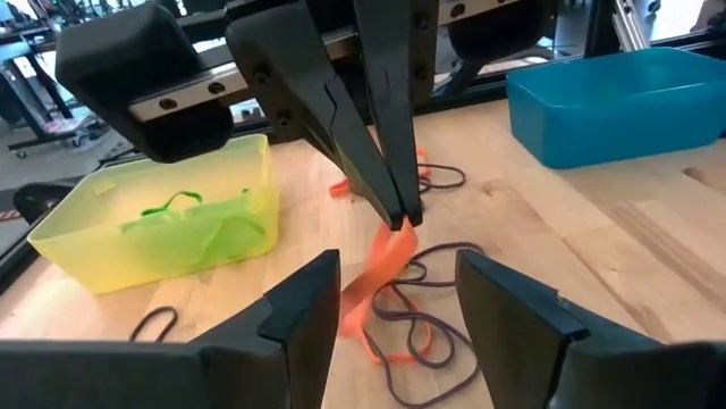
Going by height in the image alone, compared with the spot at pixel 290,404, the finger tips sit higher.
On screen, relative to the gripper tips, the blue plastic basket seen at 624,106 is higher.
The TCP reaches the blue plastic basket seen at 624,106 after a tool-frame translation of 213 millimetres to the right, 31 millimetres up and 232 millimetres forward.
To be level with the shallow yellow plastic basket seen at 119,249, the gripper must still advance 162 millimetres.
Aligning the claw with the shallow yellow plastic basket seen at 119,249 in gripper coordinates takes 205 millimetres to the left and 73 millimetres down.
